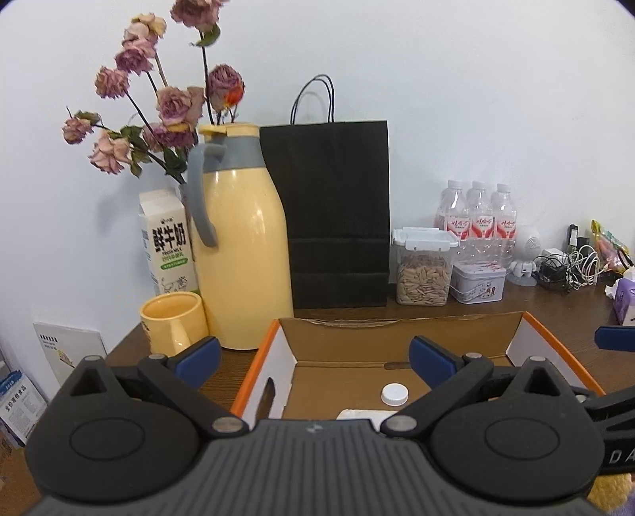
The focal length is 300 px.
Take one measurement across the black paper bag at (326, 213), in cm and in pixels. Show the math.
True size ≈ 32.4 cm
Endpoints: (323, 123), (330, 307)
Apparent size = √((330 - 323)² + (307 - 123)²) = 184 px
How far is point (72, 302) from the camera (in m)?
0.700
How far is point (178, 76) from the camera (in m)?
0.513
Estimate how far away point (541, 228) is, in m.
0.591
